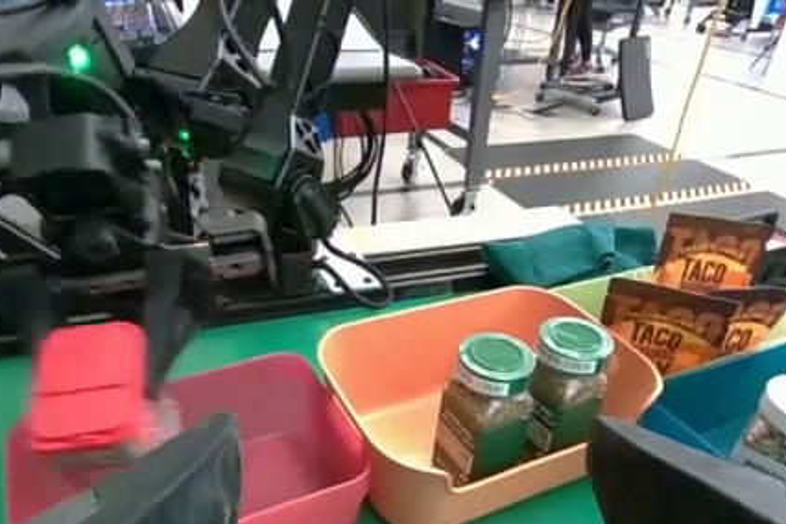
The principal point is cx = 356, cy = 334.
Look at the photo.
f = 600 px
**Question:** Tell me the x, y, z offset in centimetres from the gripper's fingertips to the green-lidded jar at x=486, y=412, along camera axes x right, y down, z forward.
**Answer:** (6.0, 2.5, 23.4)

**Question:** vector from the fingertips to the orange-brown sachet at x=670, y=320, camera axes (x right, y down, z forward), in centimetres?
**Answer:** (20.0, -3.0, 29.9)

